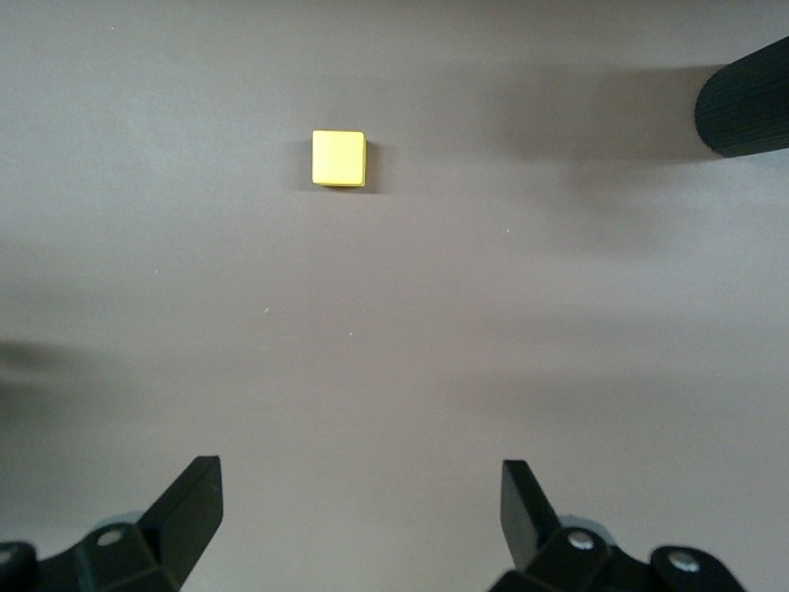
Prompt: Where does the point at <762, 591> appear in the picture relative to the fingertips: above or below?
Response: below

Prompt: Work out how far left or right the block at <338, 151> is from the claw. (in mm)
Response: 44mm left

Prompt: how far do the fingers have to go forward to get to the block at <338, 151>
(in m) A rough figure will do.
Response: 0.32m

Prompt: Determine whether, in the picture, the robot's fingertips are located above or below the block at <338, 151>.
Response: below

